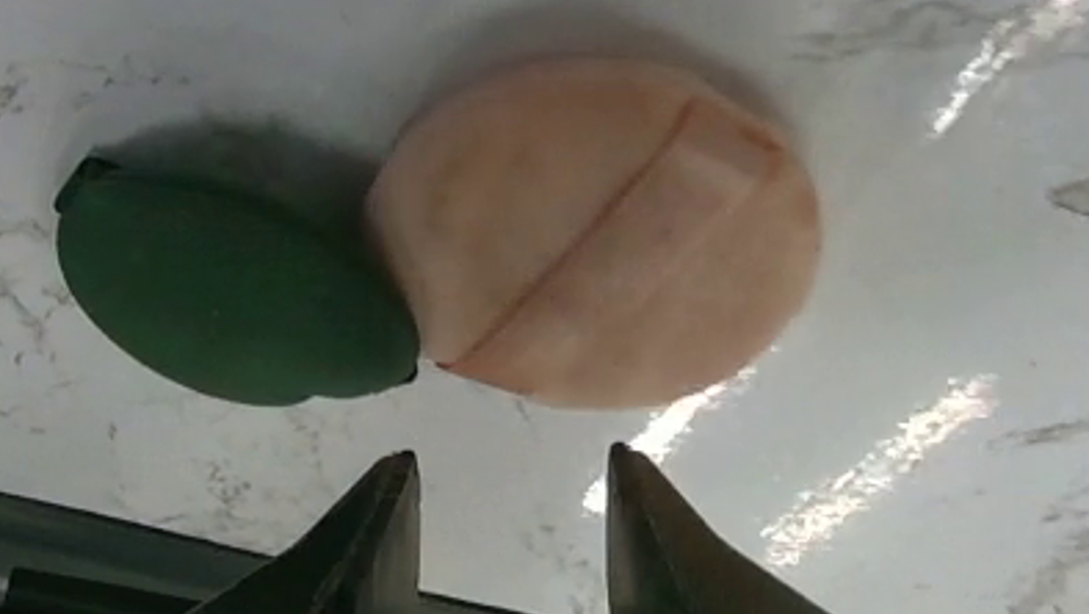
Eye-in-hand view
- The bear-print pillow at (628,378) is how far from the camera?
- There isn't a bear-print pillow in this view.
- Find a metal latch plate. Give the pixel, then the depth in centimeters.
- I don't see any metal latch plate in this image.
- Give a pixel on a peach disc, and its distance along the optical axis in centimeters.
- (595,230), 13.4cm
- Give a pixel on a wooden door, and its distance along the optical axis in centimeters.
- I don't see any wooden door in this image.
